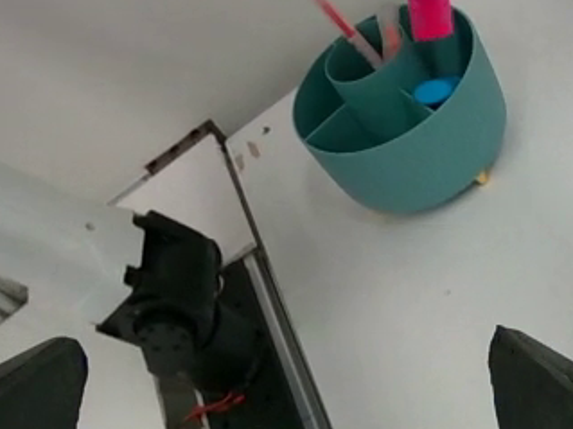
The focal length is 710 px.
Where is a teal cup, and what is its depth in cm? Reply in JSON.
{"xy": [401, 155], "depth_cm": 47.8}
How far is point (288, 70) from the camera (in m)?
0.761
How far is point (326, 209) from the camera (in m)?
0.611
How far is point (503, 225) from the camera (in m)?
0.505
